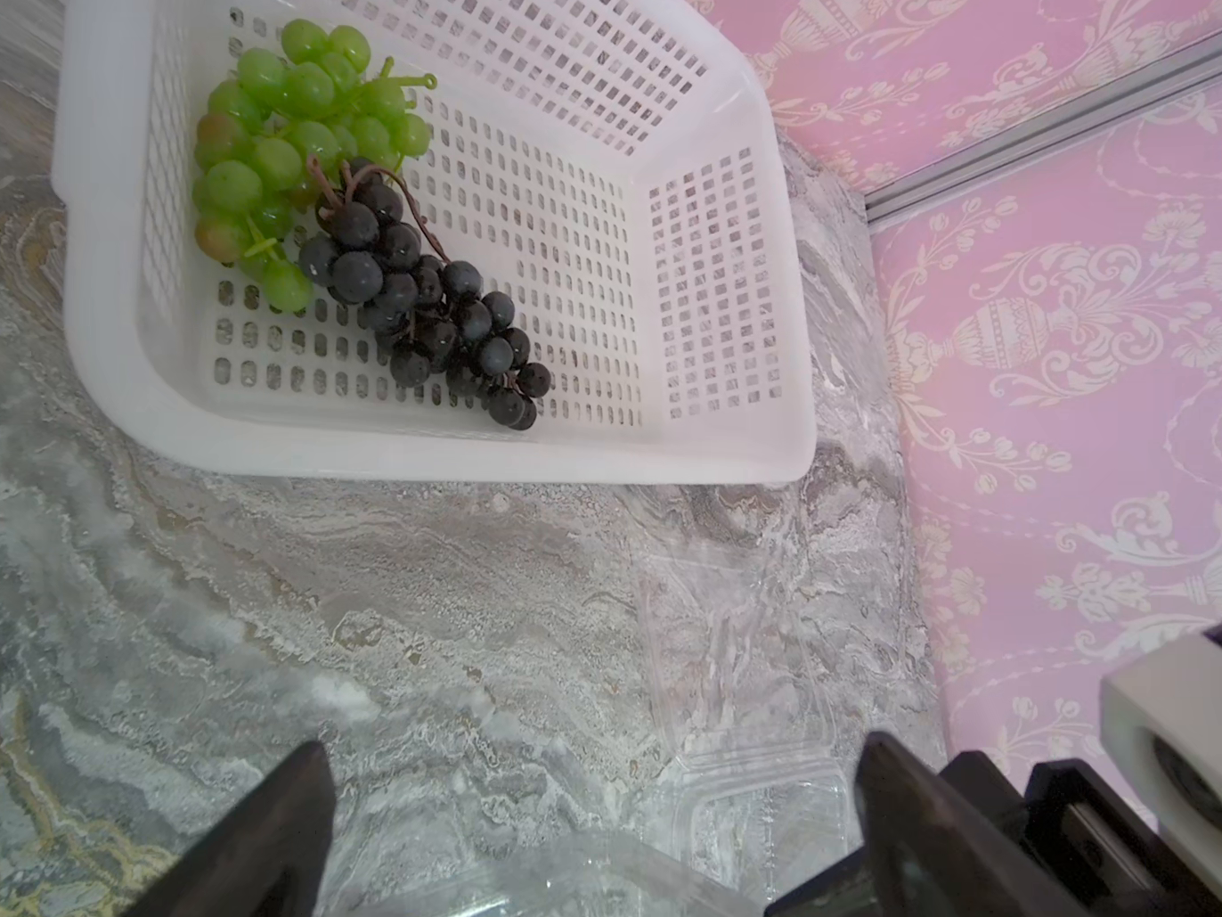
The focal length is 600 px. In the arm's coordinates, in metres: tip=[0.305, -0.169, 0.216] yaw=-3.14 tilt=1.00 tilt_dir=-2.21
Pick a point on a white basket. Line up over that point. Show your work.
White basket: at (596, 178)
Spot straight below the gripper: (248, 670)
Gap right in the image: about 0.177 m
Gap up in the image: about 0.297 m
Image right, in the arm's axes = (cos(yaw), sin(yaw)) = (cos(-3.14), sin(-3.14)) = (-1.000, -0.002)
Image up, in the arm's axes = (-sin(yaw), cos(yaw)) = (0.002, -1.000)
Move = gap right * image right + gap up * image up = 0.177 * (-1.000, -0.002) + 0.297 * (0.002, -1.000) = (-0.176, -0.297) m
Target = tip + move = (0.305, -0.169) + (-0.176, -0.297) = (0.129, -0.466) m
Distance to move = sqrt((-0.176)^2 + (-0.297)^2) = 0.345 m
Lined up before moving (within 0.02 m)? 0.345 >= 0.02, so no
